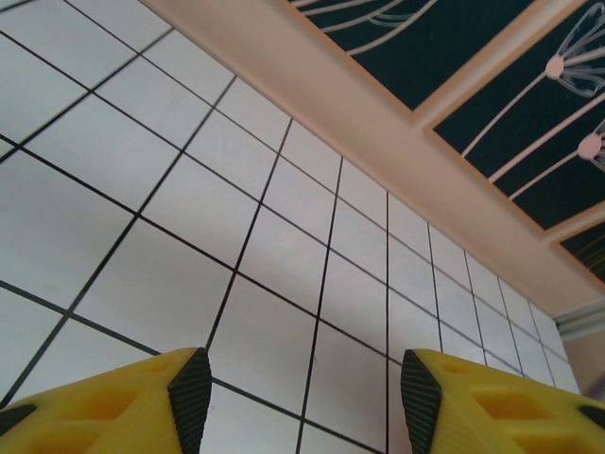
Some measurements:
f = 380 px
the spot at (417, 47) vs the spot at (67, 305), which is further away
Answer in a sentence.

That would be the spot at (417, 47).

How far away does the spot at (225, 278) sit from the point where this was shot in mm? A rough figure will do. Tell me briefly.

Approximately 340mm.

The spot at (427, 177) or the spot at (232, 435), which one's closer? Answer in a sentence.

The closer one is the spot at (232, 435).

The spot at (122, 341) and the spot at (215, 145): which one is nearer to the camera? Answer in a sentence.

That's the spot at (122, 341).

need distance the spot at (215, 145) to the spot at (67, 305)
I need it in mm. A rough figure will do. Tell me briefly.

Somewhere around 237mm.

